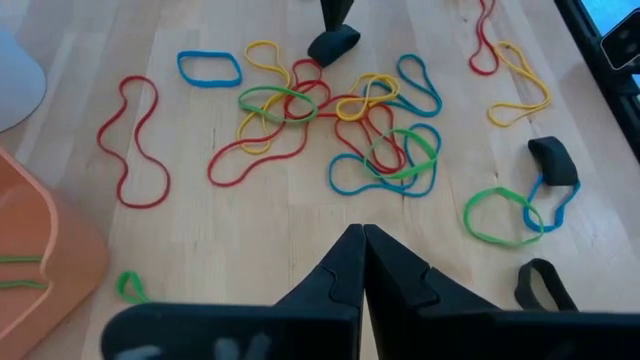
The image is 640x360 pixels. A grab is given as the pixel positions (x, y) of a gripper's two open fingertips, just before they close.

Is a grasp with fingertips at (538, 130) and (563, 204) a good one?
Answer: Yes

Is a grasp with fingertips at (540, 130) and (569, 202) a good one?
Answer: Yes

